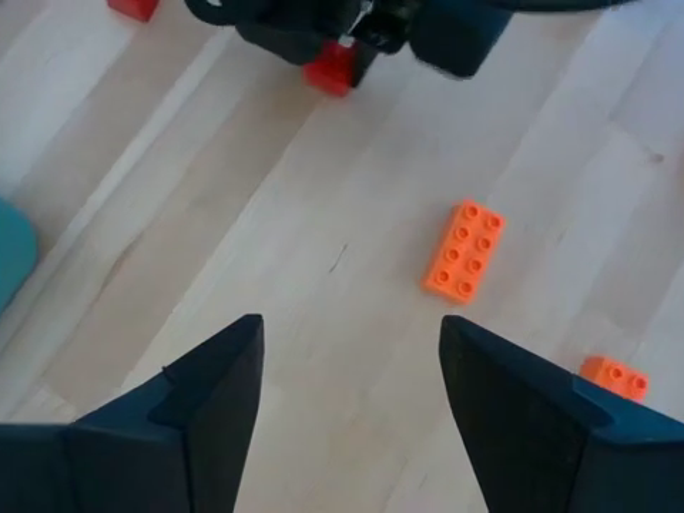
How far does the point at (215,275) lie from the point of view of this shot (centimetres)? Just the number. 31.0
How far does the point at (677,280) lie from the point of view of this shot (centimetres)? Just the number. 34.7
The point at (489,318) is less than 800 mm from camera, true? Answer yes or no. Yes.
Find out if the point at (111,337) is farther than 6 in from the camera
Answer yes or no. Yes.
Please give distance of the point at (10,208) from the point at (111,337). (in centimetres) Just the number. 10.1
